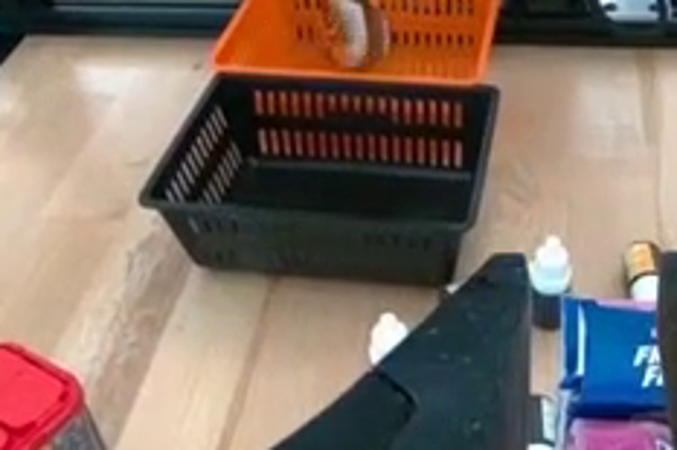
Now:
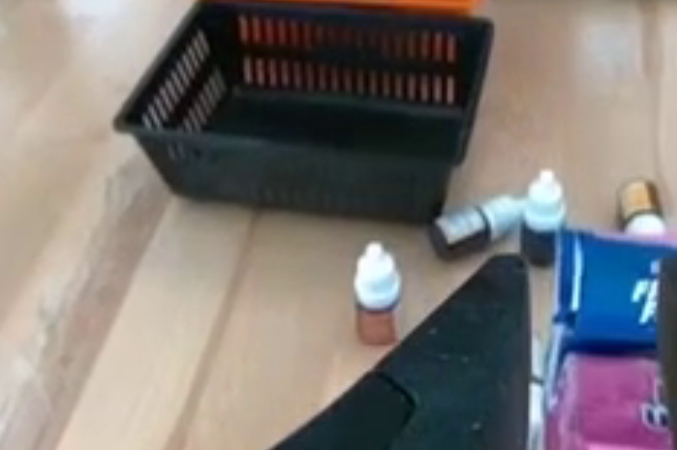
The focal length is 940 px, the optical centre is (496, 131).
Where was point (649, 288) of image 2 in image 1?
[650, 342]
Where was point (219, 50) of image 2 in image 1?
[236, 124]
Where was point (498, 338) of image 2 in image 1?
on the gripper
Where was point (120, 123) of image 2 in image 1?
[145, 198]
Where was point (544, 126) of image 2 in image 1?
[549, 190]
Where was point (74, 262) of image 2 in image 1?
[98, 336]
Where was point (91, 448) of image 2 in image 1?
out of view
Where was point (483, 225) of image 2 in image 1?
hidden
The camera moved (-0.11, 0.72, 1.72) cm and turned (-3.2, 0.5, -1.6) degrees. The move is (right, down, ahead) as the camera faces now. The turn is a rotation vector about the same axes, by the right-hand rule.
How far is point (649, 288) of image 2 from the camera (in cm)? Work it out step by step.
In image 1: (650, 342)
Lens distortion: small
Without the rotation = (650, 342) rotated by (3.2, -0.5, 1.6) degrees = (635, 291)
Parallax in x = 635 - 649 = -14 px
Pixels from centre = 635 - 496 = 139 px
Depth = (focal length × move right - pixels from centre × move ahead) / parallax = (940 × (-0.11) - 139 × 1.72) / (-14) = (-103.4 - 239.08) / (-14) = -342.48 / (-14) = 24.5 cm
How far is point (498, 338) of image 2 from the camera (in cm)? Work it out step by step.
In image 1: it moves with the camera, so can't triangulate
Depth ≈ 8.1 cm
